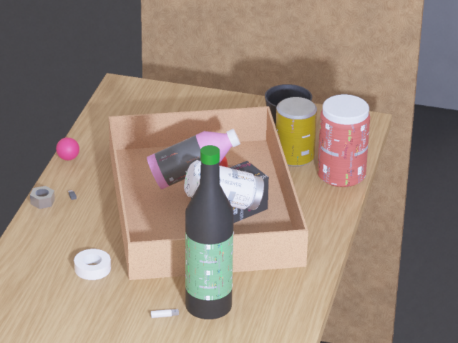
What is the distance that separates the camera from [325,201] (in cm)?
284.7

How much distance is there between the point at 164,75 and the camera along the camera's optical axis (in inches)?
138.23

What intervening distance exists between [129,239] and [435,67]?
2.198 m

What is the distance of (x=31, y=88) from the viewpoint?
4.771 m

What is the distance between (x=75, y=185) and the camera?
287.7 cm

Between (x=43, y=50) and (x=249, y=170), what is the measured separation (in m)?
2.287

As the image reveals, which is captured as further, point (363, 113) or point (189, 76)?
point (189, 76)

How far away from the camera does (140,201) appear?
283.4cm

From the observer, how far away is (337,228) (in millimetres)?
2778

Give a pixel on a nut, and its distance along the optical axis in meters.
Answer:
(42, 197), 2.808 meters

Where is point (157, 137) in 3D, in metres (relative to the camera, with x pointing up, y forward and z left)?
(0.063, 2.970, 0.134)

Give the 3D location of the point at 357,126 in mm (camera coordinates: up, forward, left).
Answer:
(80, 2813, -227)

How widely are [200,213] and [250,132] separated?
1.829ft

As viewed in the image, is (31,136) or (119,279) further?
(31,136)

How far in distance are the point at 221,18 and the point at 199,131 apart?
492 millimetres

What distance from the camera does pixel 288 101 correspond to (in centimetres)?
292.1

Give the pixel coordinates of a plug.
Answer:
(164, 313)

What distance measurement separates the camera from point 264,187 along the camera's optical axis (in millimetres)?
2785

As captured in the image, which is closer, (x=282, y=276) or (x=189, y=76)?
(x=282, y=276)
